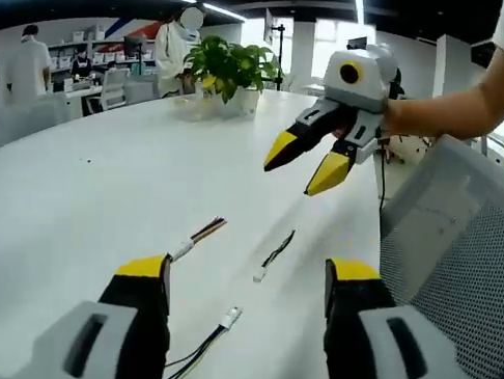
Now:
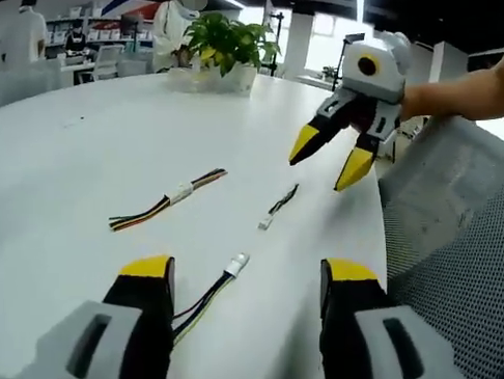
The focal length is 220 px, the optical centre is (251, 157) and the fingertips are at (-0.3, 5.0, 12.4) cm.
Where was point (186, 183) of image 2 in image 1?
[186, 239]
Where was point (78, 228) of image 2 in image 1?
[91, 281]
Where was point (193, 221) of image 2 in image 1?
[192, 278]
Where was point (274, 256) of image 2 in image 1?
[265, 309]
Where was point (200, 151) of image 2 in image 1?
[206, 185]
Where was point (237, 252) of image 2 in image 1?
[230, 307]
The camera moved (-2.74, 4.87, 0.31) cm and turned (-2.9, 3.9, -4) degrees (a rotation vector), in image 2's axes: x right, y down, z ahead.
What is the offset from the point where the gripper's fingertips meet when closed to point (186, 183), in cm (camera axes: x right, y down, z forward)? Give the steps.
In image 1: (186, 239)
Lens distortion: too large to triangulate
Depth by eye ≈ 23.1 cm
Right of the camera ≈ -7.1 cm
Down from the camera ≈ 2.8 cm
Offset = (right, down, depth) - fingertips = (-7.1, 2.8, 23.1) - (-0.3, 5.0, 12.4) = (-6.8, -2.2, 10.7) cm
Between the fingers? no
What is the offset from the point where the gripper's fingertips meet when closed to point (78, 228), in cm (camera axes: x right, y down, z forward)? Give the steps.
In image 1: (91, 281)
Lens distortion: too large to triangulate
Depth by eye ≈ 14.7 cm
Right of the camera ≈ -15.9 cm
Down from the camera ≈ 6.5 cm
Offset = (right, down, depth) - fingertips = (-15.9, 6.5, 14.7) - (-0.3, 5.0, 12.4) = (-15.6, 1.5, 2.3) cm
Between the fingers? no
